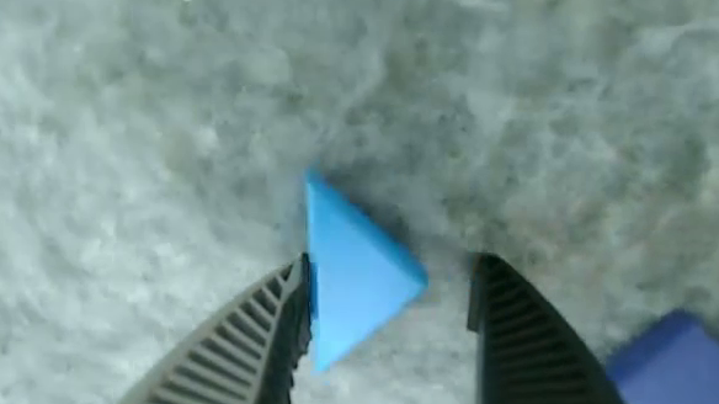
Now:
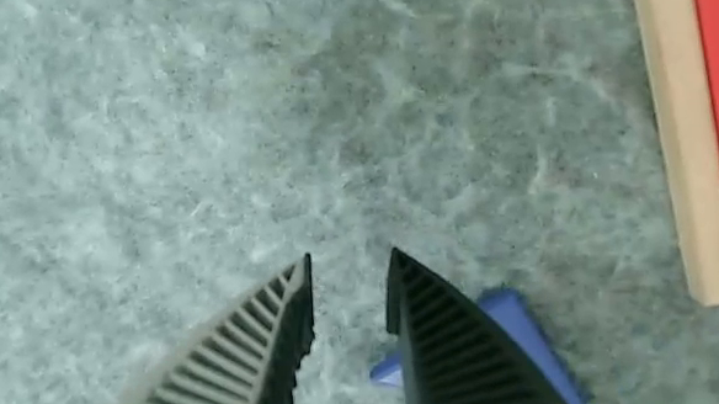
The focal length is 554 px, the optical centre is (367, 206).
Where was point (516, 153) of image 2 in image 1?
[670, 145]
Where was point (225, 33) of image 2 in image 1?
[236, 99]
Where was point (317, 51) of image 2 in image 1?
[365, 87]
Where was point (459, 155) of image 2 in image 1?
[594, 169]
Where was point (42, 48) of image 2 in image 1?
[6, 181]
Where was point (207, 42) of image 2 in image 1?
[214, 116]
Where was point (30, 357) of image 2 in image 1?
out of view
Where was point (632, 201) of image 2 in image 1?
out of view
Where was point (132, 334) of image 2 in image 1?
out of view
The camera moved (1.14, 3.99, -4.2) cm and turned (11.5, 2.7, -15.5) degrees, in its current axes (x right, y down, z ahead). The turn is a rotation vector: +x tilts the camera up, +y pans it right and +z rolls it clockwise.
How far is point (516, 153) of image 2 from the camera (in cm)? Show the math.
Same point in image 1: (670, 145)
Lens distortion: small
Corrected for the turn = (670, 145) rotated by (-11.5, -2.7, 15.5) degrees = (631, 334)
Shift in y = 334 - 153 = 181 px
Pixels from centre = 334 - 206 = 128 px
Depth = (focal length × move down - pixels from centre × move ahead) / shift = (554 × 3.99 - 128 × (-4.2)) / 181 = (2210.46 - (-537.6)) / 181 = 2748.06 / 181 = 15.2 cm
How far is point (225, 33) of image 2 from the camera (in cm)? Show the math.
Same point in image 1: (236, 99)
Lens distortion: small
Corrected for the turn = (236, 99) rotated by (-11.5, -2.7, 15.5) degrees = (230, 176)
Shift in y = 176 - 33 = 143 px
Pixels from centre = 176 - 206 = -30 px
Depth = (focal length × move down - pixels from centre × move ahead) / shift = (554 × 3.99 - (-30) × (-4.2)) / 143 = (2210.46 - 126) / 143 = 2084.46 / 143 = 14.6 cm
